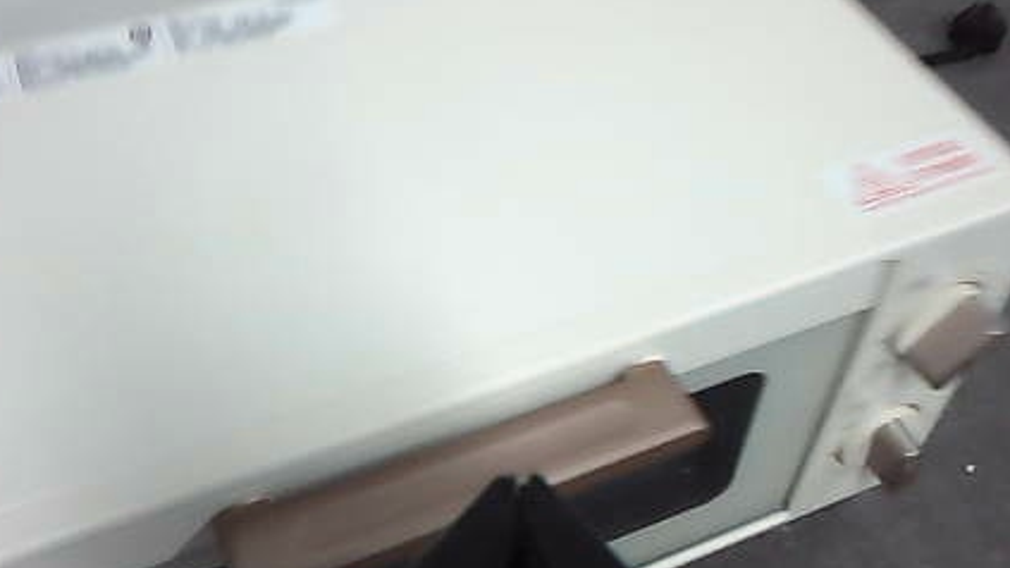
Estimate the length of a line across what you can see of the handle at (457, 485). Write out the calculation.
Actual size ~ 13.4 cm
Edge pixels: (228, 566), (694, 402)
Size in the image = sqrt((694 - 228)**2 + (566 - 402)**2) = 494 px
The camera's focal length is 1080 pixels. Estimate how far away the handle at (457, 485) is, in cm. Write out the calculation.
Distance = focal length * actual size / size in the image = 1080 * 13.4 / 494 = 29.3 cm
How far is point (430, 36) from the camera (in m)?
0.394
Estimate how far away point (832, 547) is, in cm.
49.1
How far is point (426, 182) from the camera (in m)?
0.344
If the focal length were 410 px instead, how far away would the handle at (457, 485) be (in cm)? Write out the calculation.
Distance = focal length * actual size / size in the image = 410 * 13.4 / 494 = 11.1 cm
